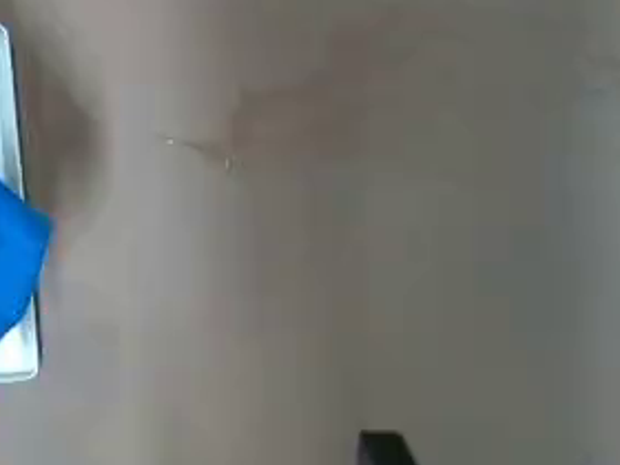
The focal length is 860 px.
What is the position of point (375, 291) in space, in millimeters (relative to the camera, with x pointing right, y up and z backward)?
(43, -39, -615)

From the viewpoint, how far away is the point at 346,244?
603 millimetres

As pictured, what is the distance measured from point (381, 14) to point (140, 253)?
22.5 centimetres

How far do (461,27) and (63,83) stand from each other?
265 mm

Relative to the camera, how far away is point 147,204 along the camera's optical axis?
0.566m

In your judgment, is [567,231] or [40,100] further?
[567,231]

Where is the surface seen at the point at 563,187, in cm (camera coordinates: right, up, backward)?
(17.0, 3.3, -62.6)

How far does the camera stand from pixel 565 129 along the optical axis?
61.6cm

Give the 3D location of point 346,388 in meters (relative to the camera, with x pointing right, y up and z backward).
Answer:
(0.023, -0.109, -0.628)

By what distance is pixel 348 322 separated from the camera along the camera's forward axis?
61.7cm

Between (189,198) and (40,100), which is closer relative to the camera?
(40,100)

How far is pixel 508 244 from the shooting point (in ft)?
2.060

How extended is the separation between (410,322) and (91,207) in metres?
0.236

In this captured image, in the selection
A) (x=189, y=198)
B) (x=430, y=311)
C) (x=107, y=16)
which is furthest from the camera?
(x=430, y=311)

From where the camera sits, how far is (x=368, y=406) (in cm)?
63.5

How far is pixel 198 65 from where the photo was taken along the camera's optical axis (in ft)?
1.809

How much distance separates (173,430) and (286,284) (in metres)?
0.131

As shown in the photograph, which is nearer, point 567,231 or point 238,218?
point 238,218

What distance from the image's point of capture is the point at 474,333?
63.8 centimetres

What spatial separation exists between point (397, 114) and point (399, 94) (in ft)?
0.044

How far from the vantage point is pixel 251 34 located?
1.819 ft

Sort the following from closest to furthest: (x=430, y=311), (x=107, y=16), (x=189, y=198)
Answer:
(x=107, y=16), (x=189, y=198), (x=430, y=311)

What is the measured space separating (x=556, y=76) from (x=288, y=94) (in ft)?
0.597
